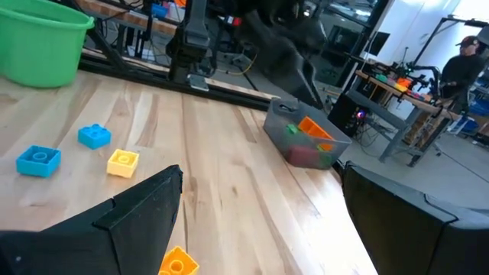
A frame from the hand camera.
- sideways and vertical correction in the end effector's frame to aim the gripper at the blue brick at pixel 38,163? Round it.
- 25 centimetres left / 8 centimetres down
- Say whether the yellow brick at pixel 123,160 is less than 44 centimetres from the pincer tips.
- yes
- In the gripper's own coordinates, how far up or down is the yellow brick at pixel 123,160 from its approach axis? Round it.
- 10 centimetres down
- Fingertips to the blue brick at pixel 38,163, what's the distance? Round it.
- 31 centimetres
